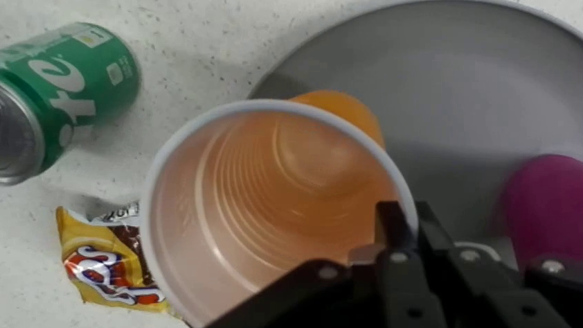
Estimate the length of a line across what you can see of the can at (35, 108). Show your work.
Physical span ≈ 5.6 cm
Opposite edges: (11, 45), (56, 159)
Span in the image = √((56 − 11)² + (159 − 45)²) = 123 px
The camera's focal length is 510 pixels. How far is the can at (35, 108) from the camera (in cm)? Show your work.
Depth = focal length × physical span / span in the image = 510 × 5.6 / 123 = 23.2 cm
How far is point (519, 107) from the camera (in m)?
0.29
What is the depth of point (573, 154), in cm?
30.3
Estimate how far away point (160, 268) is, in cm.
17.6
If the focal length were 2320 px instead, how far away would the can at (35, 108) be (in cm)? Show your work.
Depth = focal length × physical span / span in the image = 2320 × 5.6 / 123 = 105.6 cm
